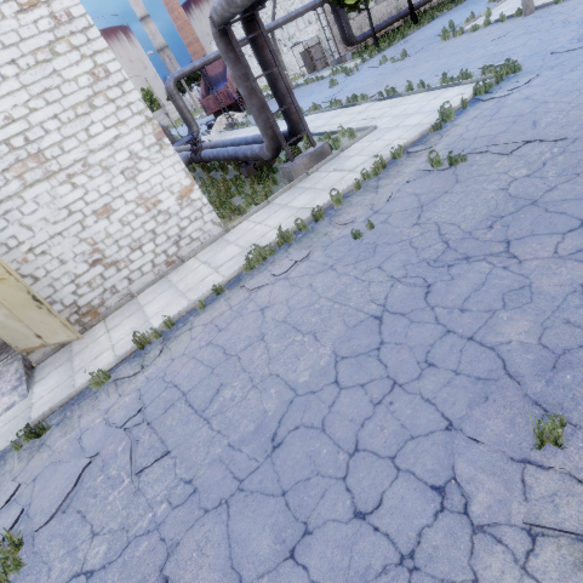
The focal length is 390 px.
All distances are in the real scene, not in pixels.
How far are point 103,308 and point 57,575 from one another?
768cm

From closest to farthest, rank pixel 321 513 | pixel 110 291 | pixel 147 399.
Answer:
pixel 321 513
pixel 147 399
pixel 110 291

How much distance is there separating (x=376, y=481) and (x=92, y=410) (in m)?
5.93

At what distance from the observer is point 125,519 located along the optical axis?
518 cm

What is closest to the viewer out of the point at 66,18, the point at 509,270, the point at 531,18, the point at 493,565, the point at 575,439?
the point at 493,565

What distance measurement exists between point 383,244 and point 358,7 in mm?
31122

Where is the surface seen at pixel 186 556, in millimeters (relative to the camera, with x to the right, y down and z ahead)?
(-1127, 2878, 4348)

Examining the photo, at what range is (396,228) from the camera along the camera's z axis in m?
7.68

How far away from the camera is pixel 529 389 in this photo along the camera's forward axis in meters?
3.86

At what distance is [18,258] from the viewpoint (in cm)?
1035

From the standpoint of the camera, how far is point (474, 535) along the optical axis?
3.19 metres

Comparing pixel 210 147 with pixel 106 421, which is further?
pixel 210 147

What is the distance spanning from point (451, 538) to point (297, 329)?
12.7 feet

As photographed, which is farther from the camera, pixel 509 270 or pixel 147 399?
pixel 147 399

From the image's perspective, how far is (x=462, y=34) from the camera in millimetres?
20606

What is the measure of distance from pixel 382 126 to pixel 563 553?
13.6m

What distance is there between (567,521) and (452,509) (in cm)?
88

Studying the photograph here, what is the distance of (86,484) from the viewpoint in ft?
19.8

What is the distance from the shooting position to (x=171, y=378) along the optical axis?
7.25 metres

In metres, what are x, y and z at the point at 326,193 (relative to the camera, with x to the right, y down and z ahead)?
(1.03, -2.79, 10.91)

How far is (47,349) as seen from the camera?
36.8 ft

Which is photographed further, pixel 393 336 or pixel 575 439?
pixel 393 336

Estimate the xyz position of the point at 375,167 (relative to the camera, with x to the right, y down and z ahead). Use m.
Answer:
(2.27, -3.33, 10.24)
